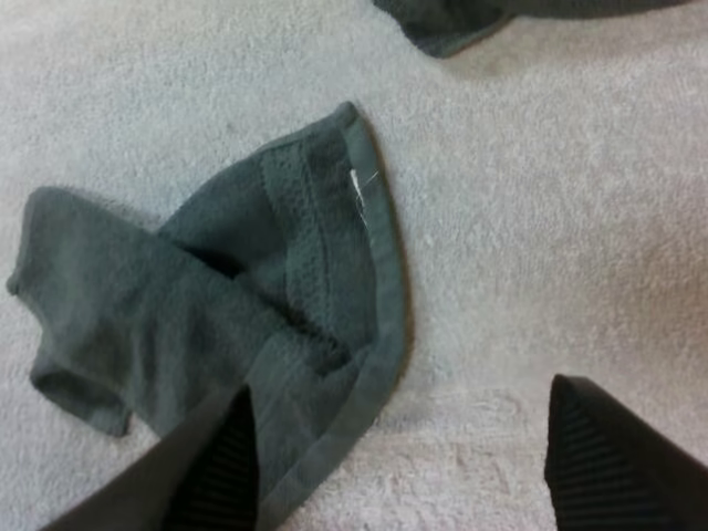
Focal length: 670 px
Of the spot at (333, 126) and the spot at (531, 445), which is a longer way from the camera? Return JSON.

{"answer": "spot at (333, 126)"}

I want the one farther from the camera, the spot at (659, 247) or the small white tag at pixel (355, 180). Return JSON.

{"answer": "small white tag at pixel (355, 180)"}

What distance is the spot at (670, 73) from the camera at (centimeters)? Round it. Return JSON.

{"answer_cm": 33}

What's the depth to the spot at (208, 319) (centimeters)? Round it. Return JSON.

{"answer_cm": 39}

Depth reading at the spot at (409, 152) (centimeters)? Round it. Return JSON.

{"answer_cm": 37}

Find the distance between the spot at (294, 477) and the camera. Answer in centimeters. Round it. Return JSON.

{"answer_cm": 36}

